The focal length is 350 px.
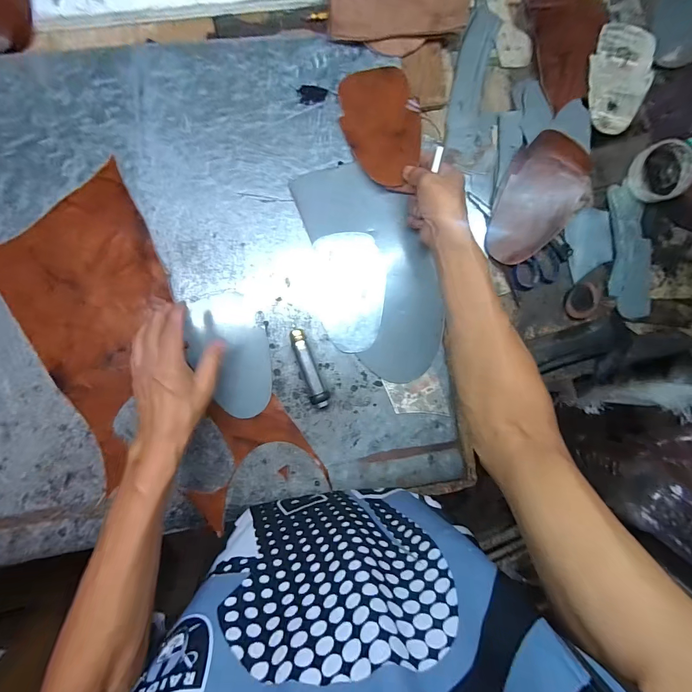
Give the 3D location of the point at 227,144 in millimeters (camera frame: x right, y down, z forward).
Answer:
(-157, -266, 464)

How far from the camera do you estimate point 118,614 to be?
0.311 metres

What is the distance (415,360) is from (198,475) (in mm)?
335

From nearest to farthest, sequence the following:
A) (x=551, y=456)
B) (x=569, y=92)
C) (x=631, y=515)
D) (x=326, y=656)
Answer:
(x=326, y=656) → (x=551, y=456) → (x=569, y=92) → (x=631, y=515)

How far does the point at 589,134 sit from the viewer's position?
1.685 feet

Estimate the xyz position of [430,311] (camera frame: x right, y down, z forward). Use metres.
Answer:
(0.119, -0.049, 0.494)

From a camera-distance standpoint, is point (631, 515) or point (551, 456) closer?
point (551, 456)

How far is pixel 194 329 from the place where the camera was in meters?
0.466

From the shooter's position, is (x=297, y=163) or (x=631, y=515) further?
(x=631, y=515)

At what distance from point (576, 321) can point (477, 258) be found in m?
0.267

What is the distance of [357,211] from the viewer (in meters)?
0.481

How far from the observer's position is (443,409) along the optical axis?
487mm

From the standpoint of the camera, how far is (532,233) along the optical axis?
51.2 cm

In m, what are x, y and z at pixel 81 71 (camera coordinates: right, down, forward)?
(-0.336, -0.349, 0.447)

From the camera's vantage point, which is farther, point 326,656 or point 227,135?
point 227,135

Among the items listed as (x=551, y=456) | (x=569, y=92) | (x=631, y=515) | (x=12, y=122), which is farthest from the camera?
(x=631, y=515)

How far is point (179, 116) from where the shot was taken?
45.7 cm

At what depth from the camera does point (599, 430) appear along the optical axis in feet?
4.906

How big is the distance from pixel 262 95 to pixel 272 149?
0.072 metres

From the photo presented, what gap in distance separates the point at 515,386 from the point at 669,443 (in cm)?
156.7

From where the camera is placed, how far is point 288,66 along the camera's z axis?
1.546 ft

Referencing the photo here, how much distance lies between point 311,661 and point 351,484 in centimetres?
25.8

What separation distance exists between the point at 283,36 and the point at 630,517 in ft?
5.858
